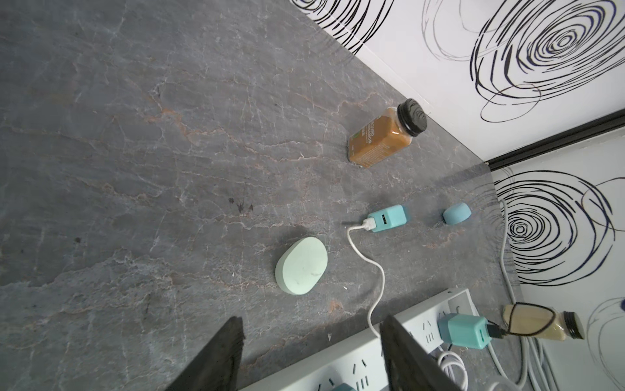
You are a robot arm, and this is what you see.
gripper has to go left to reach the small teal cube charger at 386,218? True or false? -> false
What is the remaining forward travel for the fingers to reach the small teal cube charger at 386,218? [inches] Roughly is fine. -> 7
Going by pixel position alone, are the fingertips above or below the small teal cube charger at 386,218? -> below
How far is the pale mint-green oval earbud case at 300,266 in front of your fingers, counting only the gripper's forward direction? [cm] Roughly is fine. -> 10
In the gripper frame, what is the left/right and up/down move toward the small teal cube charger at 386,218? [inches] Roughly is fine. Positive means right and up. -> [4, -3]
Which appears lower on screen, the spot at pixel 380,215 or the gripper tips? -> the gripper tips
